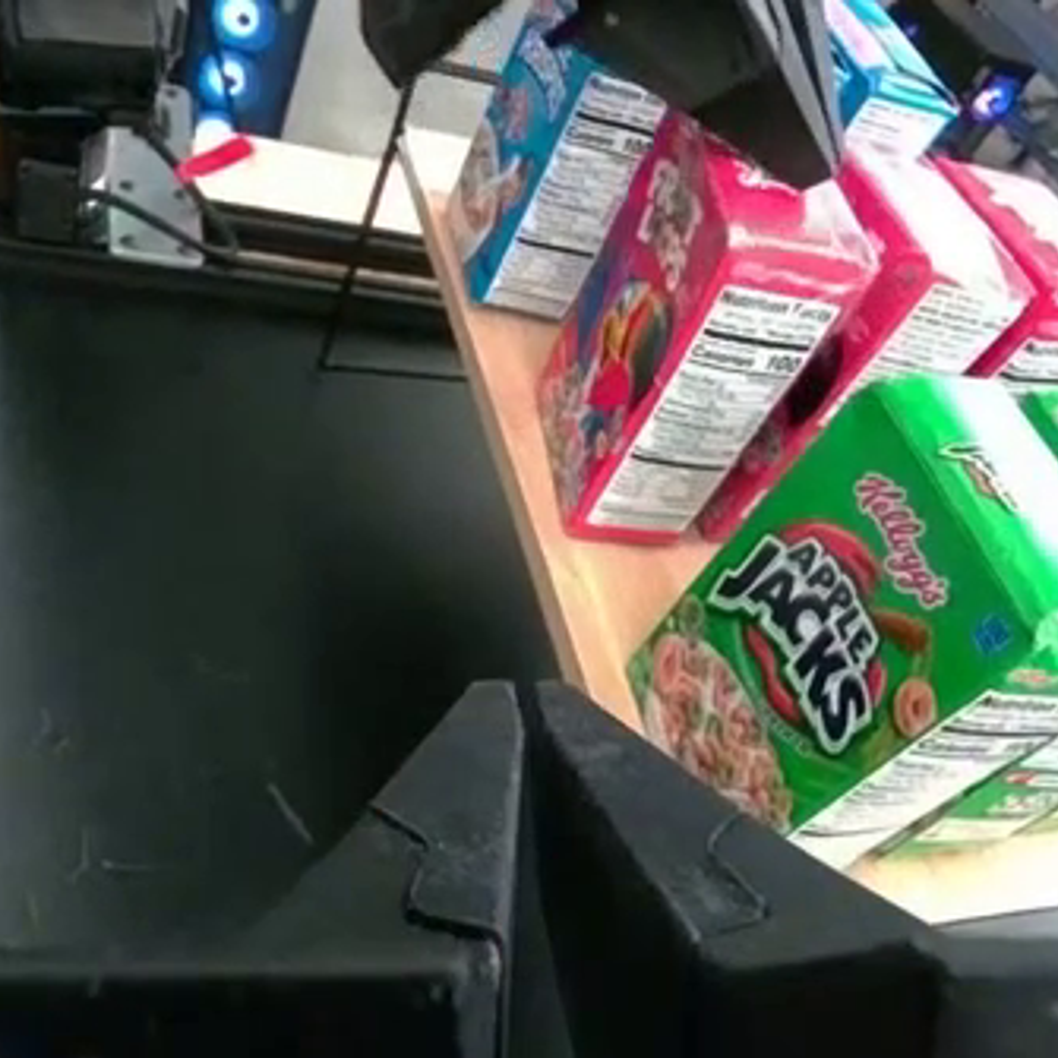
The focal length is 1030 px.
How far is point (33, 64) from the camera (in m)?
0.457
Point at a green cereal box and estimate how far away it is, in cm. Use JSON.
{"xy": [917, 617], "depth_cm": 21.2}
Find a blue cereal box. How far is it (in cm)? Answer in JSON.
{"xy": [566, 127], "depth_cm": 34.8}
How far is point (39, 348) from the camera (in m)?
0.523
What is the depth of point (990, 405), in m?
0.225
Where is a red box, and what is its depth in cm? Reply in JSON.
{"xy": [727, 273], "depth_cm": 27.0}
